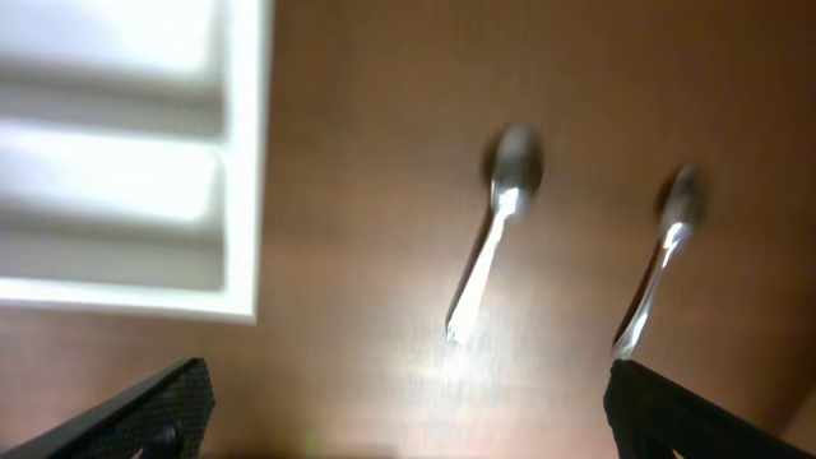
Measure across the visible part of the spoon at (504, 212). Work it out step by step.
Real size ~ 18.7 cm
Endpoints: (471, 332), (529, 126)
Size in the image = sqrt((529 - 471)**2 + (332 - 126)**2) = 214 px
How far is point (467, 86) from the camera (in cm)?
29.2
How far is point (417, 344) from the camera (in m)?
0.377
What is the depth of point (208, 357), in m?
0.356
